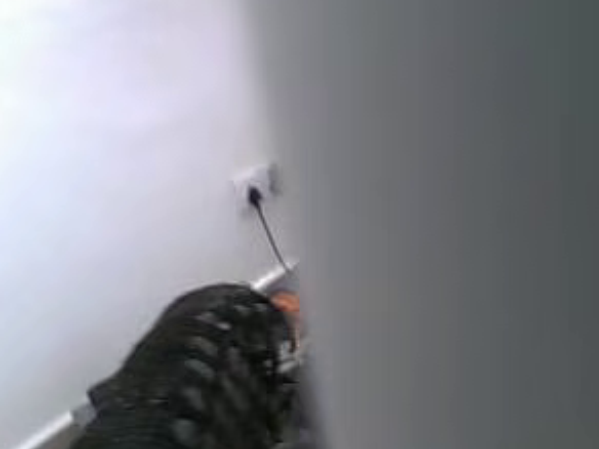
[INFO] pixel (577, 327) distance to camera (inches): 2
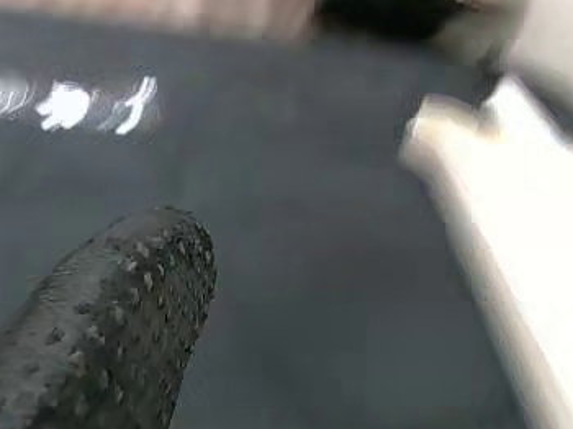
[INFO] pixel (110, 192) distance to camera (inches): 16
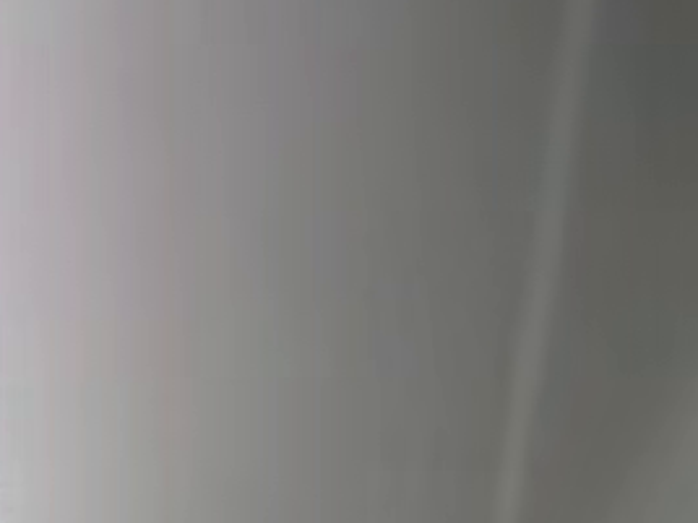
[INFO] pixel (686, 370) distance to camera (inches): 2
